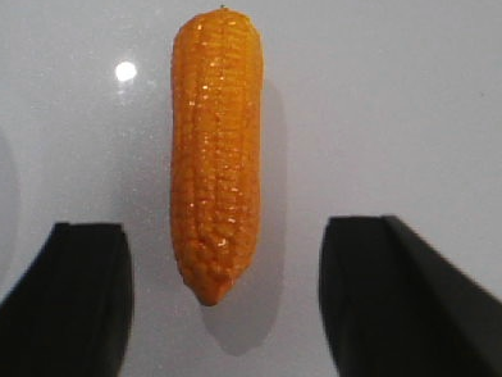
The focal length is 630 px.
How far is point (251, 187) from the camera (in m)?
0.269
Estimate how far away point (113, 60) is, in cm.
34.5
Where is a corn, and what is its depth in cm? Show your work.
Pixel: (217, 49)
Opposite edges: (215, 303), (218, 9)
Span in the image = √((218 - 215)² + (303 - 9)²) = 294 px
Real span ≈ 13.4 cm
Depth = focal length × real span / span in the image = 630 × 13.4 / 294 = 28.7 cm
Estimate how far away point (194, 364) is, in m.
0.272
